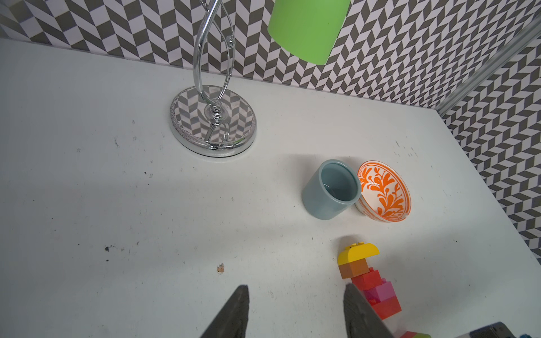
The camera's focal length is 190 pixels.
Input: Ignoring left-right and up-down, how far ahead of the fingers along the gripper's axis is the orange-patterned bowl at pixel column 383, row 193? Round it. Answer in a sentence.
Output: Only counting the approach direction, the orange-patterned bowl at pixel column 383, row 193 is forward of the fingertip plane by 27 cm.
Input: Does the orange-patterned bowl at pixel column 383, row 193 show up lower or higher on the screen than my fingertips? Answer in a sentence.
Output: The orange-patterned bowl at pixel column 383, row 193 is higher in the picture.
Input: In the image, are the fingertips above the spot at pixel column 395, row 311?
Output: Yes.
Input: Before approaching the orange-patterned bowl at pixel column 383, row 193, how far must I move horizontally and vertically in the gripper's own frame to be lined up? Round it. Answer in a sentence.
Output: Aligning the claw with the orange-patterned bowl at pixel column 383, row 193 in the end effector's frame takes 20 cm right and 11 cm down.
